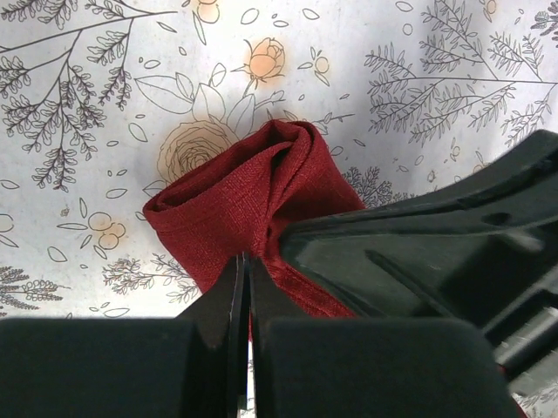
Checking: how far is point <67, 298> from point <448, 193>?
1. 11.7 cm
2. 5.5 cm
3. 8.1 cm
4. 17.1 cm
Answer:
4
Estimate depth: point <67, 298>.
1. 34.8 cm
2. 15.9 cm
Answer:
2
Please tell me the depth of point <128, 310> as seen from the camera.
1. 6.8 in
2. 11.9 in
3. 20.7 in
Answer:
1
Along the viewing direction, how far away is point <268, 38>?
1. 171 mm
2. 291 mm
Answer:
1
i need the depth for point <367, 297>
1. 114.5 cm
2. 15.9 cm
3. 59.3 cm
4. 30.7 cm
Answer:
2
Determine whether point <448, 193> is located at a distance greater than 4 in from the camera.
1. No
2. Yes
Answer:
2
